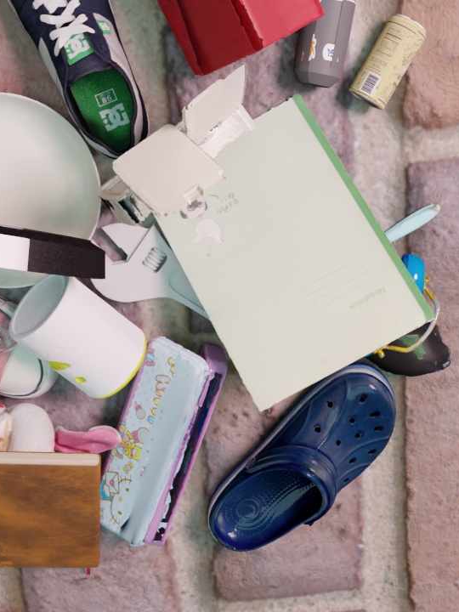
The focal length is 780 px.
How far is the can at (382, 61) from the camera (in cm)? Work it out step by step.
Edges: (411, 18), (364, 101)
Actual span across the view ≈ 8.9 cm
Apparent span = √((411 - 364)² + (101 - 18)²) = 95 px
Distance from the camera = focal length × actual span / apparent span = 780 × 8.9 / 95 = 73.1 cm
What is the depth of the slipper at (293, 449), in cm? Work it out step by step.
Edges: (385, 376), (226, 548)
Actual span across the view ≈ 24.4 cm
Apparent span = √((385 - 226)² + (548 - 376)²) = 234 px
Distance from the camera = focal length × actual span / apparent span = 780 × 24.4 / 234 = 81.3 cm
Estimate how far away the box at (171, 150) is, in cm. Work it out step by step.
Edges: (100, 195), (245, 80)
Actual span across the view ≈ 15.5 cm
Apparent span = √((245 - 100)² + (195 - 80)²) = 185 px
Distance from the camera = focal length × actual span / apparent span = 780 × 15.5 / 185 = 65.4 cm
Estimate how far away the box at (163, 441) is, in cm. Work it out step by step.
Edges: (205, 344), (129, 544)
Actual span across the view ≈ 21.7 cm
Apparent span = √((205 - 129)² + (544 - 344)²) = 214 px
Distance from the camera = focal length × actual span / apparent span = 780 × 21.7 / 214 = 79.1 cm
